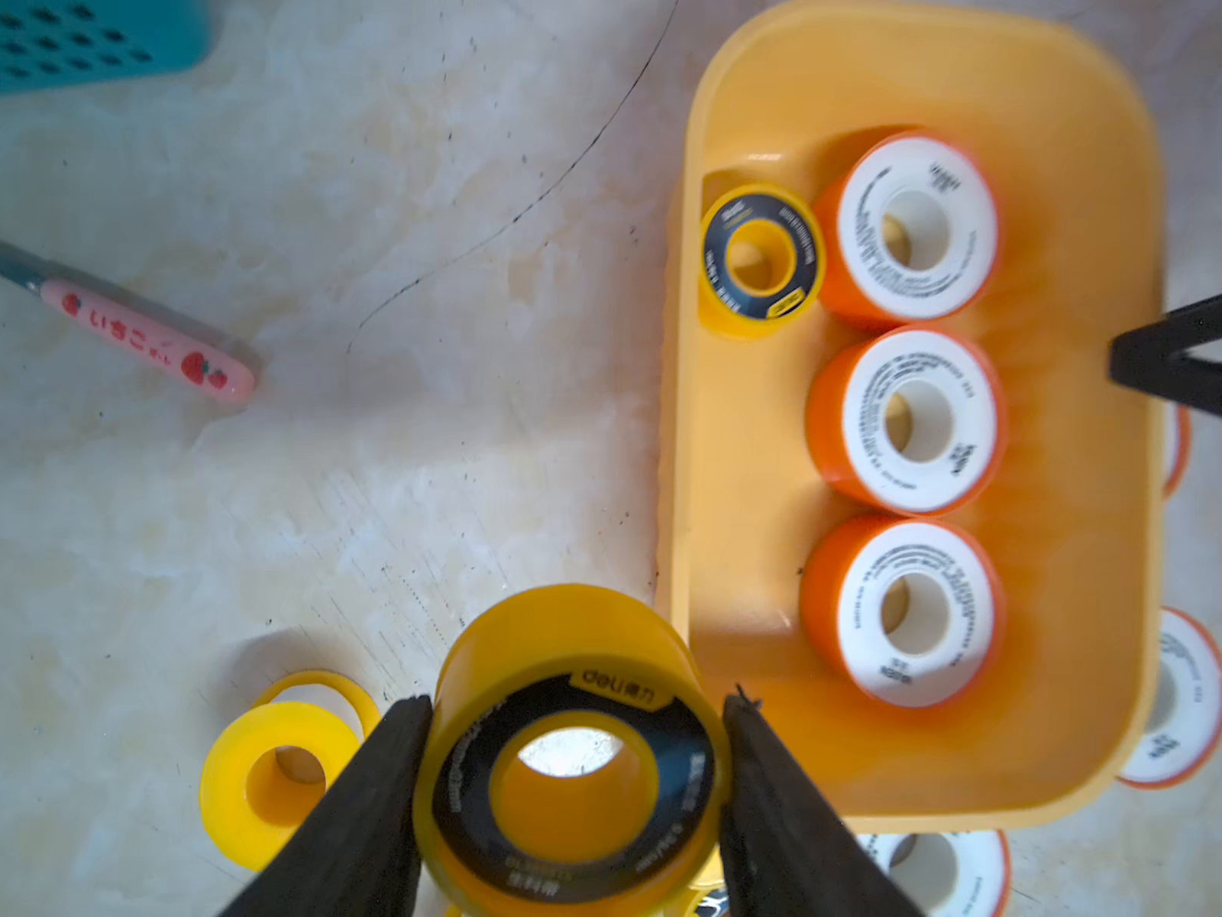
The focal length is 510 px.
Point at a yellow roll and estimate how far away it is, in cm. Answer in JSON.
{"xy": [601, 842], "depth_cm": 8.9}
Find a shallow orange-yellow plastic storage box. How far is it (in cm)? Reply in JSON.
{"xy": [830, 74], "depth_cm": 18.0}
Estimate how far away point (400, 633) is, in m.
0.207
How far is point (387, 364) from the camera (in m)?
0.207
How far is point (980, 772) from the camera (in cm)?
17.4
